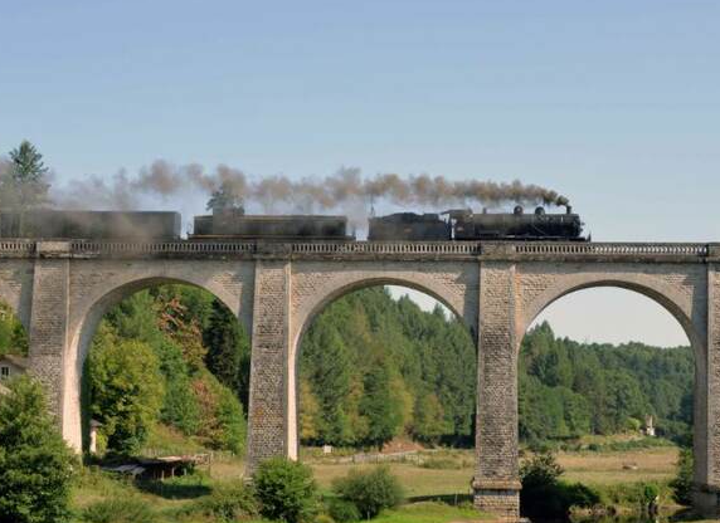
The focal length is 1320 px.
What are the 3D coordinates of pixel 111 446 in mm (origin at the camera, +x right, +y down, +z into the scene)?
(-12307, 9191, 65118)

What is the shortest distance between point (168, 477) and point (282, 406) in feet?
31.9

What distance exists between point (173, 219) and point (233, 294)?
5066 millimetres

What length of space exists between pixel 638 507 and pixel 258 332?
773 inches

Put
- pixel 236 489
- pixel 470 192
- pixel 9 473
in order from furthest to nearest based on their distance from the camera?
1. pixel 470 192
2. pixel 236 489
3. pixel 9 473

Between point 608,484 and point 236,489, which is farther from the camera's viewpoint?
point 608,484

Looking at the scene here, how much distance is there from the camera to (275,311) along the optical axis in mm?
53628

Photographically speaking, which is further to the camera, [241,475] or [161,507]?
[241,475]

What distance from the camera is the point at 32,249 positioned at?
55094mm

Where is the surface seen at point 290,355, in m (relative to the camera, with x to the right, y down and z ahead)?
(-2.84, 3.81, 53.52)

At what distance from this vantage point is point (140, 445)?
66569 mm

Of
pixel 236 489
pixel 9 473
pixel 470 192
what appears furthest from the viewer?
pixel 470 192

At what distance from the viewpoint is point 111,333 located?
75782mm

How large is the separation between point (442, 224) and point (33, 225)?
58.2 feet

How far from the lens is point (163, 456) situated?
63836 millimetres

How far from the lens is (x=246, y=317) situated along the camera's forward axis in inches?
2140

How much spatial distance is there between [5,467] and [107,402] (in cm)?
2469

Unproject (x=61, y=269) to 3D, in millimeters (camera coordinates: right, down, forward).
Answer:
(-12445, 340, 54819)

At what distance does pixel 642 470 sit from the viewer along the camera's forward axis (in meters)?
77.2

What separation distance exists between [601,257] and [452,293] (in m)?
6.17

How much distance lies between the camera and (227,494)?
48465mm

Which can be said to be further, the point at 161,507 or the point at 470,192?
the point at 470,192

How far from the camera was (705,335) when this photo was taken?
53332 millimetres
